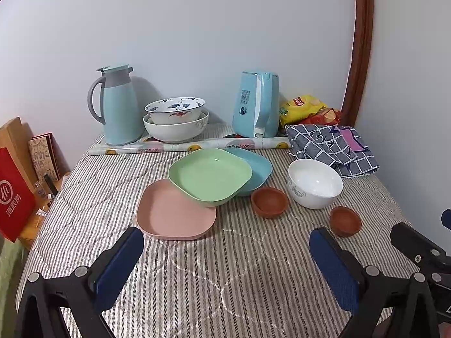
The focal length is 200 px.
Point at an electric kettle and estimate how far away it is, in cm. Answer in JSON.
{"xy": [256, 111], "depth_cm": 52.7}
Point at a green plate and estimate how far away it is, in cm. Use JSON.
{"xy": [211, 176], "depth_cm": 39.7}
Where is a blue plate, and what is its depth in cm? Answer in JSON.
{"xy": [261, 165], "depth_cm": 46.3}
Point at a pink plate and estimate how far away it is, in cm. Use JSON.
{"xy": [166, 213], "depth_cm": 35.4}
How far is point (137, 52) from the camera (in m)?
0.509
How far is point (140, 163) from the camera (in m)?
0.481
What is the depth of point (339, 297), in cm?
6.4
